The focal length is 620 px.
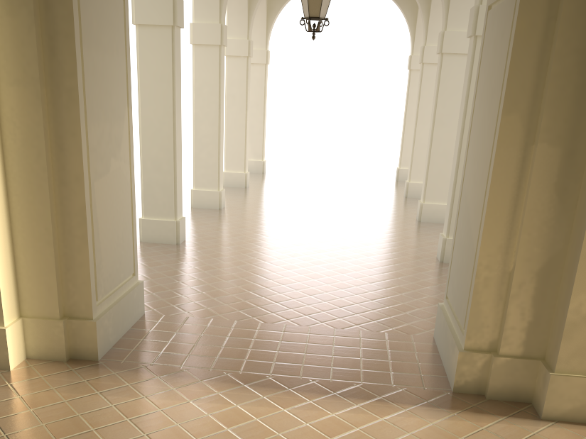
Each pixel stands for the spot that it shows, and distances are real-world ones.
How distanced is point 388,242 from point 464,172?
560 cm

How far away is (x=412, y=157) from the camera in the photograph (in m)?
18.2

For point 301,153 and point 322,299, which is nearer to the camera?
point 322,299

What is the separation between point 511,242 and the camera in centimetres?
555

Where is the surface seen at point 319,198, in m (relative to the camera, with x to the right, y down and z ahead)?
(0.73, -0.53, 17.32)

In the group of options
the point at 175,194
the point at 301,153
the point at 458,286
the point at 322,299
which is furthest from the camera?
the point at 301,153

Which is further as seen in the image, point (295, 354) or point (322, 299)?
point (322, 299)

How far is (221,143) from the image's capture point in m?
14.9

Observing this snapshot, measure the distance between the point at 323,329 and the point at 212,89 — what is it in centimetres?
863

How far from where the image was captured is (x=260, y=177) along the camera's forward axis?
21303 millimetres

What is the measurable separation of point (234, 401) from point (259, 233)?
7.25 metres

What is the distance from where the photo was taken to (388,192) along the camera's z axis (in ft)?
63.0

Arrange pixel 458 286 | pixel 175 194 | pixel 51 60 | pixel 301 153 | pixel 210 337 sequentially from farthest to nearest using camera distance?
1. pixel 301 153
2. pixel 175 194
3. pixel 210 337
4. pixel 458 286
5. pixel 51 60

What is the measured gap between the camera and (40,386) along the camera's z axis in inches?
214

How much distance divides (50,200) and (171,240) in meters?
5.48

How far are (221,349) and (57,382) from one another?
1735 millimetres

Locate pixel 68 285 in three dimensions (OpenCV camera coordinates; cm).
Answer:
(-219, 64, 599)

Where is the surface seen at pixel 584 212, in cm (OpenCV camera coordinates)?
(234, -4, 515)

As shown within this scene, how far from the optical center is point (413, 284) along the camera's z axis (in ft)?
30.8

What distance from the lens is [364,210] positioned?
623 inches

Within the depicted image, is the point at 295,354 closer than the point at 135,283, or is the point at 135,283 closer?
the point at 295,354

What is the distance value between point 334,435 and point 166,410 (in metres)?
1.46

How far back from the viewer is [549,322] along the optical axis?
5.54 metres
